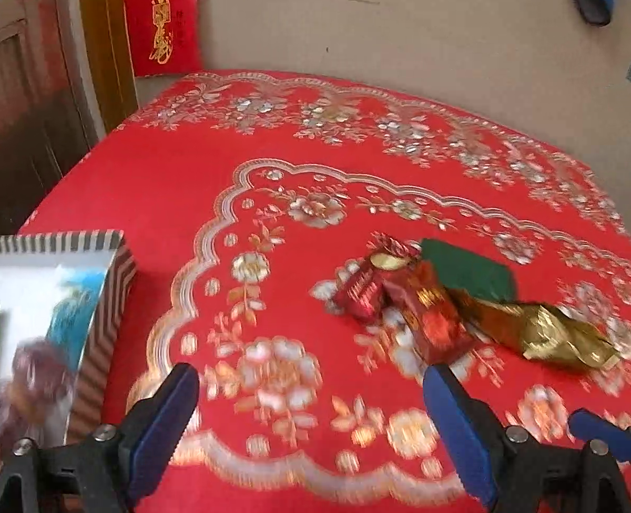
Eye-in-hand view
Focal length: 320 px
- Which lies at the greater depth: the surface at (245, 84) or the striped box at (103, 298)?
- The surface at (245, 84)
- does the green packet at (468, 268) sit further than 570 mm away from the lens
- No
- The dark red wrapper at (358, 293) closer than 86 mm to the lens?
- No
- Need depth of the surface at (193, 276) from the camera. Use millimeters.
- 220 mm
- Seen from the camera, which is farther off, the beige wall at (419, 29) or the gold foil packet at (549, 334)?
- The beige wall
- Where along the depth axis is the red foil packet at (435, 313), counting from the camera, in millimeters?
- 197 mm
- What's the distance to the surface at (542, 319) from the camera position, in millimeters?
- 197 mm
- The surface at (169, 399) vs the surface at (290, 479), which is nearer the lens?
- The surface at (169, 399)
